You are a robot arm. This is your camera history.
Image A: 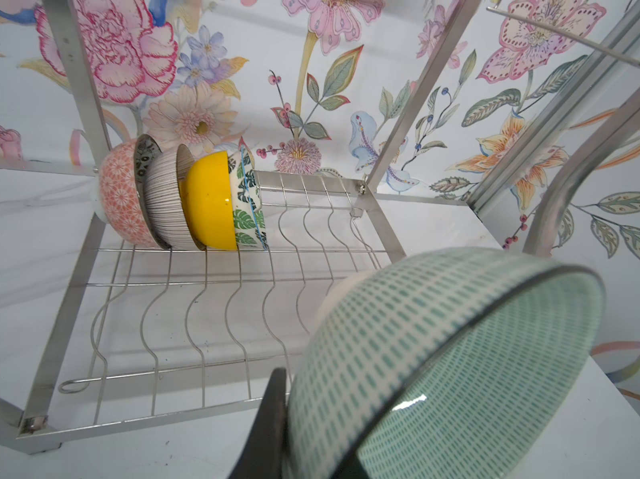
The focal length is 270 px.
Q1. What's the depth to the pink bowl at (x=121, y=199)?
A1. Maybe 0.225m.

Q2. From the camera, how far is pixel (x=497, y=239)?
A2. Its depth is about 0.664m.

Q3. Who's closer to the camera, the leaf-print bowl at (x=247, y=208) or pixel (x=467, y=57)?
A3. It looks like the leaf-print bowl at (x=247, y=208) is nearer.

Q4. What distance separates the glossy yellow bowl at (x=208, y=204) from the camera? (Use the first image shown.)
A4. Somewhere near 0.257m.

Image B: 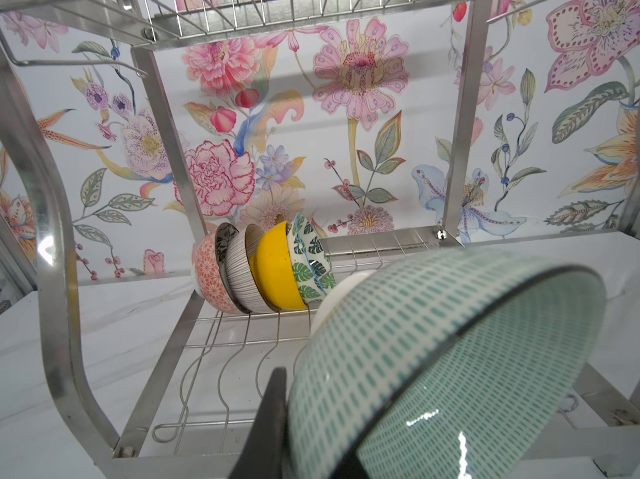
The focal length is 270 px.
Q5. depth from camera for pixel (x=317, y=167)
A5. Looks like 0.480m.

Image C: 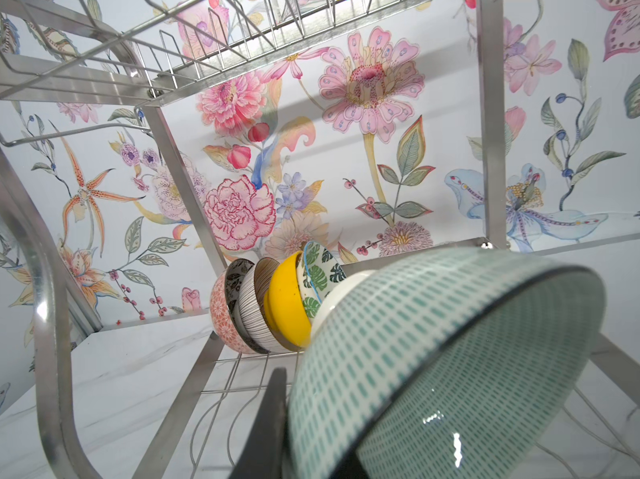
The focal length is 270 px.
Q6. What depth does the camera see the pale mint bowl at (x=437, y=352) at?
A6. I'd say 0.051m.

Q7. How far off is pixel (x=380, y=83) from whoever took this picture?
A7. Approximately 0.401m.

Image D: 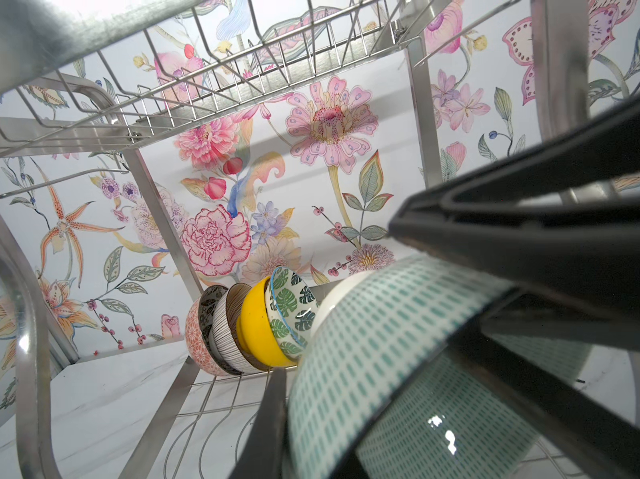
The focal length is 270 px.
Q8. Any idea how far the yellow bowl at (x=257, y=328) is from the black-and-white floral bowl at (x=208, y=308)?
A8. Around 0.079m, point to point.

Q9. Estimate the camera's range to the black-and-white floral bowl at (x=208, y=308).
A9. 0.335m or so.

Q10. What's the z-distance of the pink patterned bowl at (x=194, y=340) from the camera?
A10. Estimated at 0.307m.

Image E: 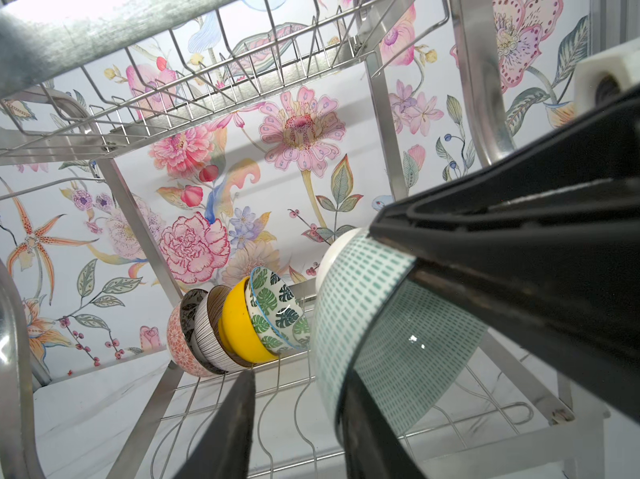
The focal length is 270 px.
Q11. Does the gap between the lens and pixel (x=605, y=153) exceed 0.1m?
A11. no

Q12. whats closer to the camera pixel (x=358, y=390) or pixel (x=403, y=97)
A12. It's pixel (x=358, y=390).

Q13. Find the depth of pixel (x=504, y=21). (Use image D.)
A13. Pixel (x=504, y=21) sits about 0.399m away.

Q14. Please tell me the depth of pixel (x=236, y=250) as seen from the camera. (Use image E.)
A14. Depth: 0.521m.

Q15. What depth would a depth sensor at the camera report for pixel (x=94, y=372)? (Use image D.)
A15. Somewhere near 0.505m.

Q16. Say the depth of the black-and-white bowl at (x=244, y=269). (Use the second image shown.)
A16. 0.295m from the camera.

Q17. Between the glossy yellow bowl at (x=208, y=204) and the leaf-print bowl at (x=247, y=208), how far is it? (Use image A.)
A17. Approximately 0.038m.

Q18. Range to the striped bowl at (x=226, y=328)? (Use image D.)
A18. Approximately 0.303m.

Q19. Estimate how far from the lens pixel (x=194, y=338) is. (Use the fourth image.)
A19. I'd estimate 0.308m.

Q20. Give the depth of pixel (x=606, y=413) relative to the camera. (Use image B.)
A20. Roughly 0.204m.

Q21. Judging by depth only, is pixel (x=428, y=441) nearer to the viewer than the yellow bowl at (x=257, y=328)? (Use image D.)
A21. yes

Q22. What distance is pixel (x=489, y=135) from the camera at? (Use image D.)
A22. It's about 0.454m away.

